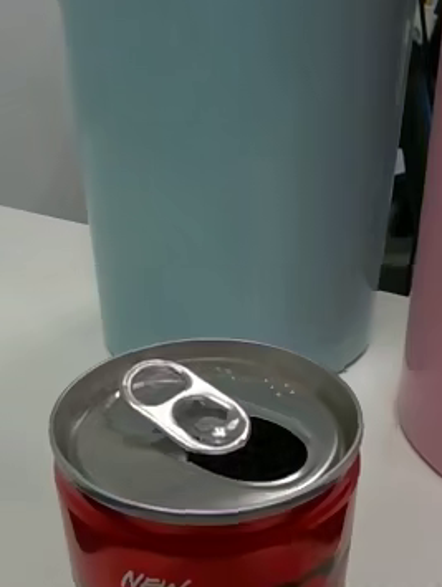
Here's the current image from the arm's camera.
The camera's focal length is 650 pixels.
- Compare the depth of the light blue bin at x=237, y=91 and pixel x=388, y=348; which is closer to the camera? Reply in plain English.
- Looking at the light blue bin at x=237, y=91 and pixel x=388, y=348, what sits nearer the lens is the light blue bin at x=237, y=91.
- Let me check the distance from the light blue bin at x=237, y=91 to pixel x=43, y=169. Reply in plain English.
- The Euclidean distance from the light blue bin at x=237, y=91 to pixel x=43, y=169 measures 1.559 m.
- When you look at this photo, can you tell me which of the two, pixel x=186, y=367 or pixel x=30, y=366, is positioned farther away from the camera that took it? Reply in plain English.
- Between pixel x=186, y=367 and pixel x=30, y=366, the object deeper in the scene is pixel x=30, y=366.
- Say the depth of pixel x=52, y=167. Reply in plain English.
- The camera is separated from pixel x=52, y=167 by 1.740 m.
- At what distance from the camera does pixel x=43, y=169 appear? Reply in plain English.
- Pixel x=43, y=169 appears at a camera distance of 1.719 m.
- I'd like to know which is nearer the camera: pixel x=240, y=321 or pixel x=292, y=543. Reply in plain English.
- Of pixel x=240, y=321 and pixel x=292, y=543, the lower depth value goes to pixel x=292, y=543.
